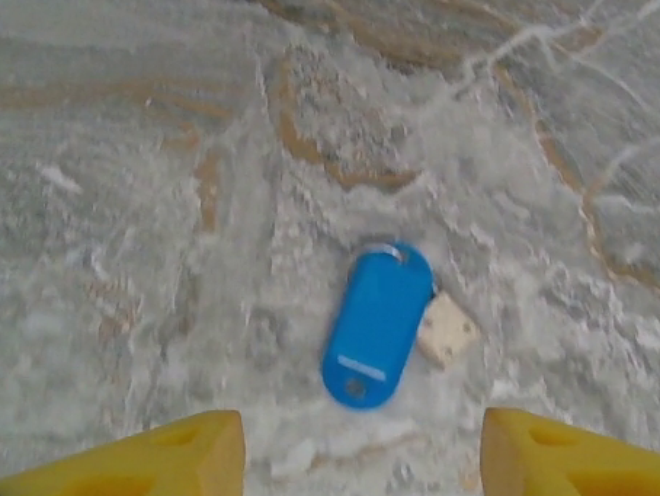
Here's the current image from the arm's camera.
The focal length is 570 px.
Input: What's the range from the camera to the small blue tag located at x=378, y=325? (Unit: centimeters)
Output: 15.9 centimetres.
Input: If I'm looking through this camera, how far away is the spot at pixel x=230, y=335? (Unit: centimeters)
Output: 16.3 centimetres.
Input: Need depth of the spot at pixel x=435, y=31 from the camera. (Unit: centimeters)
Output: 17.2 centimetres.
